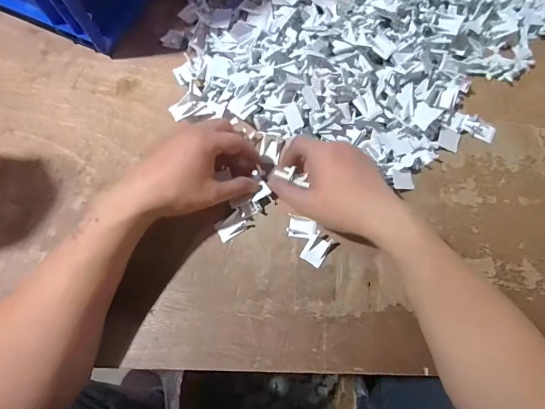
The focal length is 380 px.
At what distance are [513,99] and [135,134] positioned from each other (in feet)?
1.57

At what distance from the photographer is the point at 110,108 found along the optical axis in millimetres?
476

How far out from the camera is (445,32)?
0.44 m

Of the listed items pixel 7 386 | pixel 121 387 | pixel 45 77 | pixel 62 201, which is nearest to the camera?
pixel 7 386

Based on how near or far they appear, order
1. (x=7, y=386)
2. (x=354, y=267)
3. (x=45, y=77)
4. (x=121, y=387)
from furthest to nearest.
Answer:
(x=121, y=387)
(x=45, y=77)
(x=354, y=267)
(x=7, y=386)

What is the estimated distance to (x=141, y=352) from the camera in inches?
15.08

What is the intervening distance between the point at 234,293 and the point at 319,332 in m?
0.10

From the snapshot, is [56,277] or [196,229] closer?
[56,277]

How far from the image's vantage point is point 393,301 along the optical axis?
38.5 cm

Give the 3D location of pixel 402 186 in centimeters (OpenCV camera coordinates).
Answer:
(14.7, -2.0, 41.7)

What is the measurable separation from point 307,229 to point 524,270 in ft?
0.76

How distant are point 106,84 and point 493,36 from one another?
20.19 inches

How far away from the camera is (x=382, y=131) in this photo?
1.405 feet

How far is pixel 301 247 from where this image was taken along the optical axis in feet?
1.34

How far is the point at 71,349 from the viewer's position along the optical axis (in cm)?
34.4

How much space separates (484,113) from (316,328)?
33.1cm

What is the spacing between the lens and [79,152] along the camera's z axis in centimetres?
45.8

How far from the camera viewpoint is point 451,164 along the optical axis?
1.409ft

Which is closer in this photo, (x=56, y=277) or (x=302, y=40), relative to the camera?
(x=56, y=277)

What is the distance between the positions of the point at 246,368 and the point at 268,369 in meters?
0.02

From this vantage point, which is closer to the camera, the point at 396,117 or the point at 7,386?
the point at 7,386

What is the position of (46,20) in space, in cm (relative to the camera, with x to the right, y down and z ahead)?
(-28.7, -23.6, 48.0)

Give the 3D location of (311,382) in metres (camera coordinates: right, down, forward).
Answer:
(0.091, 0.400, 0.882)
